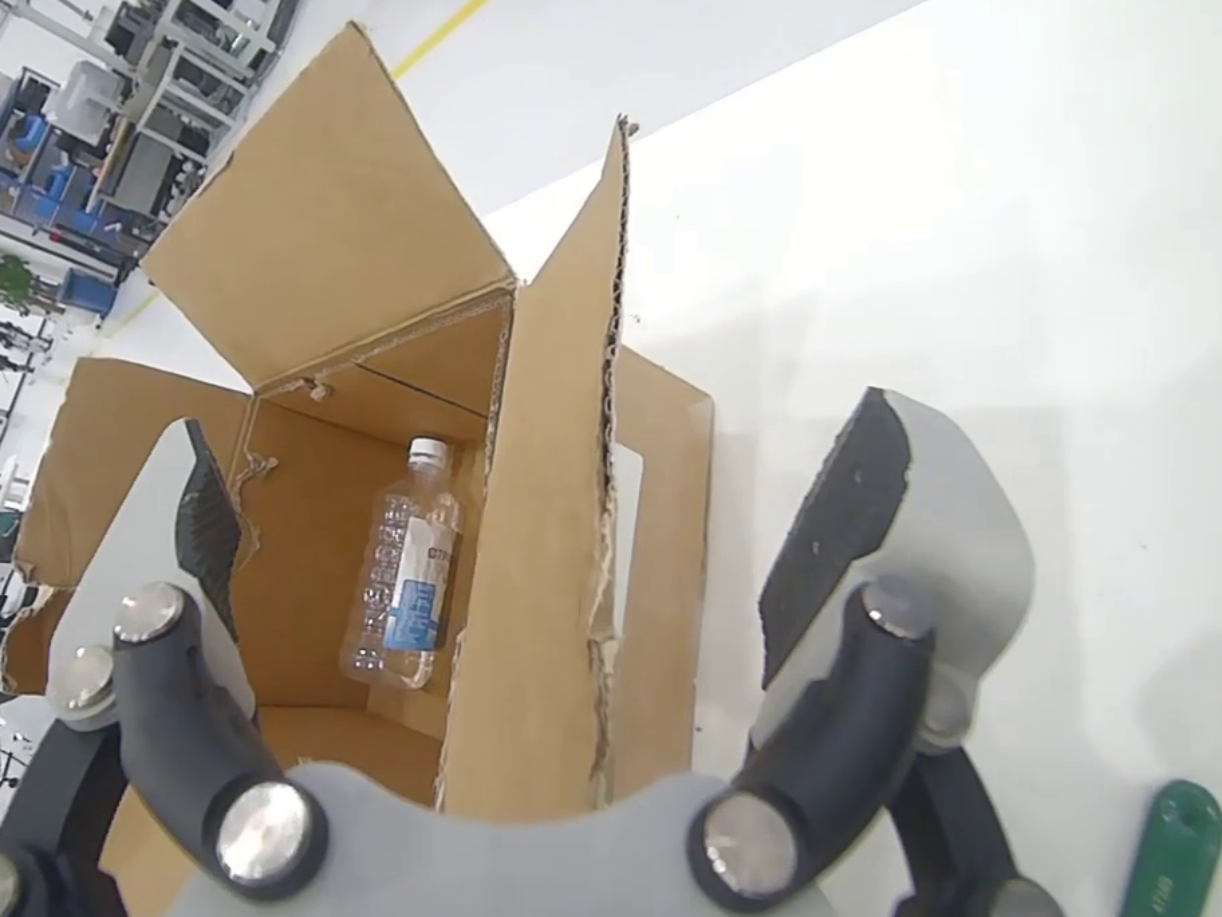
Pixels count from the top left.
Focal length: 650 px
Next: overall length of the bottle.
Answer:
17.6 cm.
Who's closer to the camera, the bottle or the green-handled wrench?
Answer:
The green-handled wrench.
